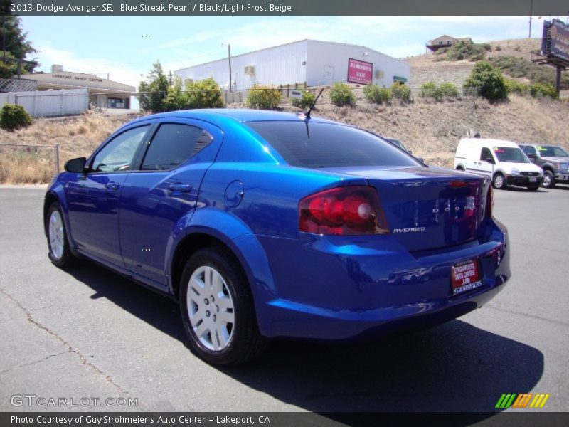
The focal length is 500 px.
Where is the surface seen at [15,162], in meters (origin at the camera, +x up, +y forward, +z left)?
(1.57, 15.53, 8.34)

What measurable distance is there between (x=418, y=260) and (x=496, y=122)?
43.5 metres

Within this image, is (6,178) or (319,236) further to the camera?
(6,178)

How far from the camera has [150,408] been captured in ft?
9.51

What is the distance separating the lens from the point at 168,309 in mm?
4602

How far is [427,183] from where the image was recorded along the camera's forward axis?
123 inches

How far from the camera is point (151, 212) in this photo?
391 cm

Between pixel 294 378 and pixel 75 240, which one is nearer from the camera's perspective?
pixel 294 378

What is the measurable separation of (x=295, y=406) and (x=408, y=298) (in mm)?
932

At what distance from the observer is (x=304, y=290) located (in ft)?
9.43

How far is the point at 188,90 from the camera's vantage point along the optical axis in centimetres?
3947

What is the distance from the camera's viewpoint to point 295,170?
310 cm

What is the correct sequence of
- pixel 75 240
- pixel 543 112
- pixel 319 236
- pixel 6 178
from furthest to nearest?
pixel 543 112
pixel 6 178
pixel 75 240
pixel 319 236

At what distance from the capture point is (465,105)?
43.3 metres

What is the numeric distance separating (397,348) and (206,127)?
7.38 ft

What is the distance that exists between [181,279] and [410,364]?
176cm

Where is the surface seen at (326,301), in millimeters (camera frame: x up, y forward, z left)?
(-492, 2807, -233)

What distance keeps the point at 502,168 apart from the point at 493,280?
671 inches

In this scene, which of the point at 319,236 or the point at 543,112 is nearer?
the point at 319,236

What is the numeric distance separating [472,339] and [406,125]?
118 feet

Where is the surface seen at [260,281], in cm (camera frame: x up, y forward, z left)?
(-41, 303, 14)

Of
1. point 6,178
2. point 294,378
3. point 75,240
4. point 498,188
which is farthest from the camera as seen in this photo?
point 498,188

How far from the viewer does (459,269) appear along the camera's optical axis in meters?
3.15
